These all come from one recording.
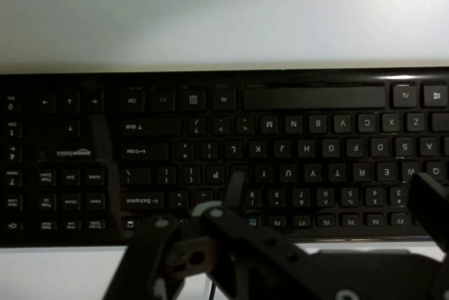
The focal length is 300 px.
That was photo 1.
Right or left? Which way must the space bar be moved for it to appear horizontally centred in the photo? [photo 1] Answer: left
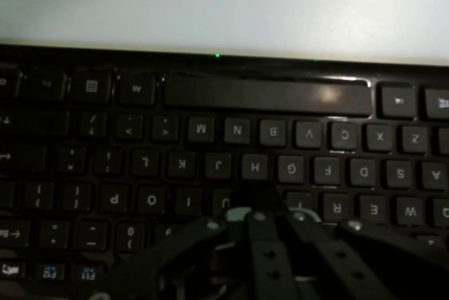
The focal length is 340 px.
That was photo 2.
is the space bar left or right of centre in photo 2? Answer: right
